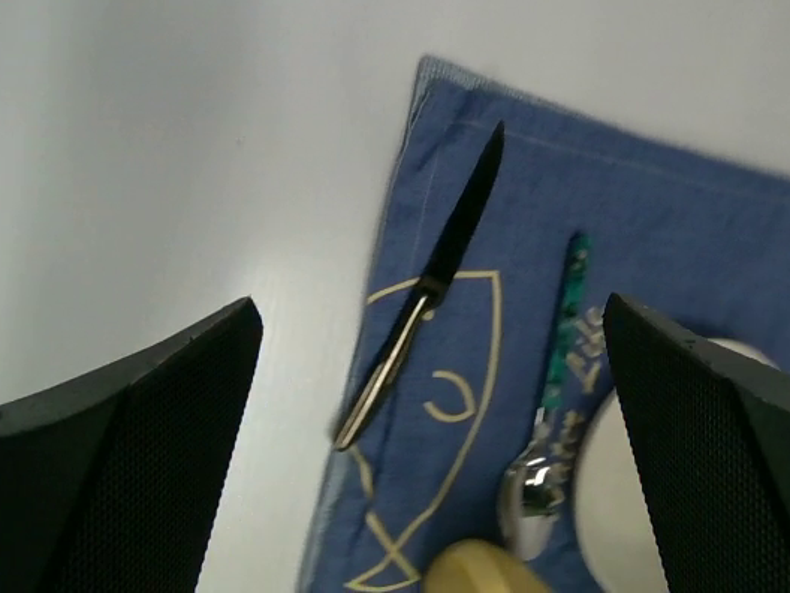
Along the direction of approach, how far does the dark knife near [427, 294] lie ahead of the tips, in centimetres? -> Looks like 11.4 cm.
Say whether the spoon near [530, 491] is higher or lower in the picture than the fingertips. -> In the picture, the spoon near [530, 491] appears lower than the fingertips.
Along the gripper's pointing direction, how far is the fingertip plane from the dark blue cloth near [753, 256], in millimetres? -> 184 mm from the fingertips.
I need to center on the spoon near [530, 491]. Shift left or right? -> Right!
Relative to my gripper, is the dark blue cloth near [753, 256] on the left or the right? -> The dark blue cloth near [753, 256]? right.
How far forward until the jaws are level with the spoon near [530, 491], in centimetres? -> I'd say 3.2 cm.
